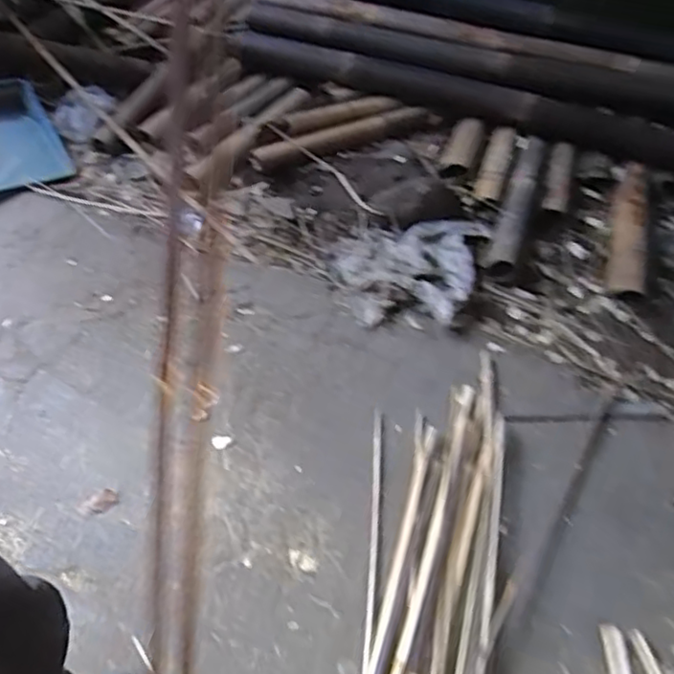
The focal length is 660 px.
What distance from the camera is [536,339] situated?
142.2 cm

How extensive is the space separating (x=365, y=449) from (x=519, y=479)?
0.27 metres

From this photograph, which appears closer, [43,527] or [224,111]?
[43,527]

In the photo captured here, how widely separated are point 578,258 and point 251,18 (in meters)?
1.08

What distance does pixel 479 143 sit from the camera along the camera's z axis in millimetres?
1734

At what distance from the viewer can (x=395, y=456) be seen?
1.20m

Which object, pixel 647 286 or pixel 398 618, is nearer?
pixel 398 618

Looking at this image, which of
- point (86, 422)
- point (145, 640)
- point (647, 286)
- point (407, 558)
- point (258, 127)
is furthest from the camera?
point (258, 127)

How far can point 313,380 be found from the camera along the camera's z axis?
1.31 metres

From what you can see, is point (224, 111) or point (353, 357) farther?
point (224, 111)

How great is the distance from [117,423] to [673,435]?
1015 millimetres

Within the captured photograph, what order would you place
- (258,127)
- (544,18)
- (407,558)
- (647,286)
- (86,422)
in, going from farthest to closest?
(544,18) → (258,127) → (647,286) → (86,422) → (407,558)

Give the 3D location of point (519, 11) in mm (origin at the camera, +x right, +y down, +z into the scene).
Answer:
(482, -879, 1896)

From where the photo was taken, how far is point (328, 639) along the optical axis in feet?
3.32

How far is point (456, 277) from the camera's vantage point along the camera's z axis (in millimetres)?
1459

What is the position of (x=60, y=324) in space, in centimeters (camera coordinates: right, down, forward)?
(-57.2, -2.7, 131.7)

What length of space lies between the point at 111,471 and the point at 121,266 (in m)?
0.50

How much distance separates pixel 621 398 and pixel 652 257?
38.3 cm

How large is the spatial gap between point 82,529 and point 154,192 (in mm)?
864

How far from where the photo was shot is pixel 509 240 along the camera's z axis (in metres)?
1.50

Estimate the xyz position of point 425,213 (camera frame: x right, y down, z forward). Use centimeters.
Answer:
(19.1, -27.6, 152.8)

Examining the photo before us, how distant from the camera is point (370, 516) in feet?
3.74

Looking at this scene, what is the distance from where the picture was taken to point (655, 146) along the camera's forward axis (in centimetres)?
168.7
